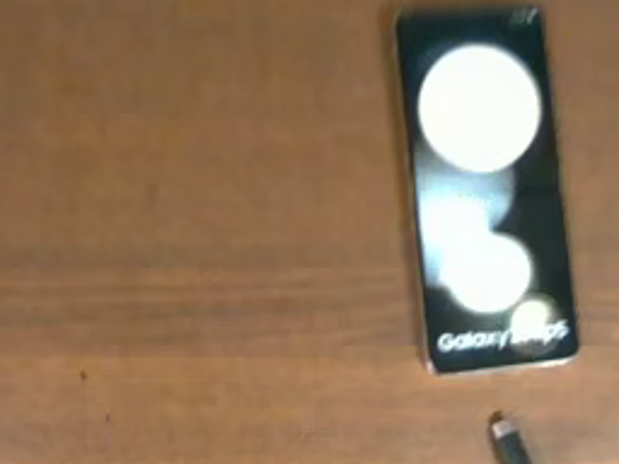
Q1. What's the depth of the glossy black rectangular phone at pixel (496,288) in this frame in cm?
A1. ~35.4 centimeters

Q2. Tell me if the glossy black rectangular phone at pixel (496,288) would slide into a 10 centimeters opening without touching the sides. Reply YES or NO.
A2. YES

Q3. Can you estimate how long the glossy black rectangular phone at pixel (496,288) is in cm?
A3. ~16.4 centimeters

